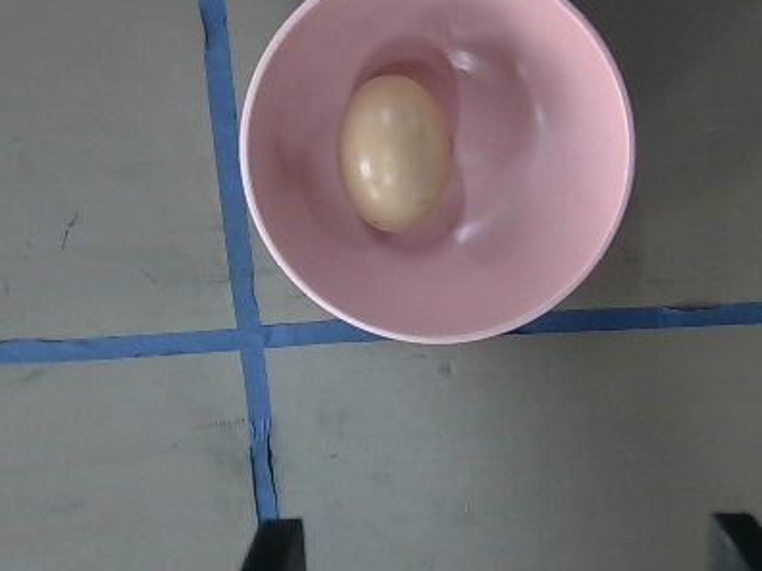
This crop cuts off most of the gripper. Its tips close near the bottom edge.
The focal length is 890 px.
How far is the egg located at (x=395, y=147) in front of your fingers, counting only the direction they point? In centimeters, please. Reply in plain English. Along the gripper's pointing direction, the egg located at (x=395, y=147) lies ahead of the fingertips by 17.6 cm.
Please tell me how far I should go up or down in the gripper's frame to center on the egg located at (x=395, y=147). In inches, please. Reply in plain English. The up/down offset of the egg located at (x=395, y=147) from the tool axis, in the gripper frame, is 2.9 in up.
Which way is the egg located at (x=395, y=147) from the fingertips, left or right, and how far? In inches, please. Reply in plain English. The left/right displacement of the egg located at (x=395, y=147) relative to the tool tip is 1.0 in to the left.
